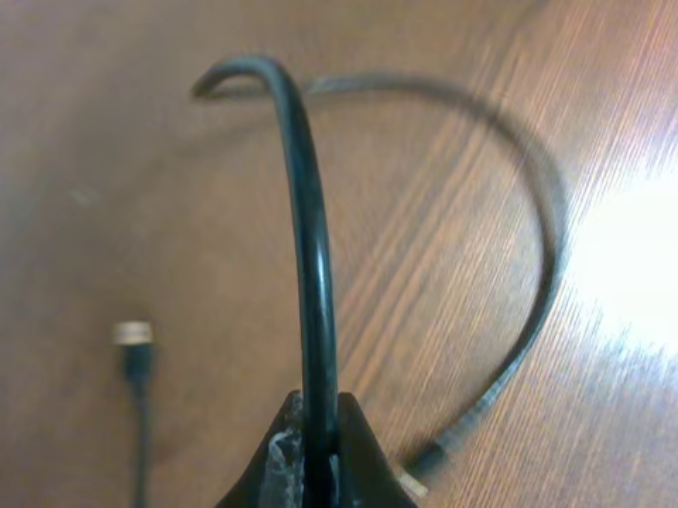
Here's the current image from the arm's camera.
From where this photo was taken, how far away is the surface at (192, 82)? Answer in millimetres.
333
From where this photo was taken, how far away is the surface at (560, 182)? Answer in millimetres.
288
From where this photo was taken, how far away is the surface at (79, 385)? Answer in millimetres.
262
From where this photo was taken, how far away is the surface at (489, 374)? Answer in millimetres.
251
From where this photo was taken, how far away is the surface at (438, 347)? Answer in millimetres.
258
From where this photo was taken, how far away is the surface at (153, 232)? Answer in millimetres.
293
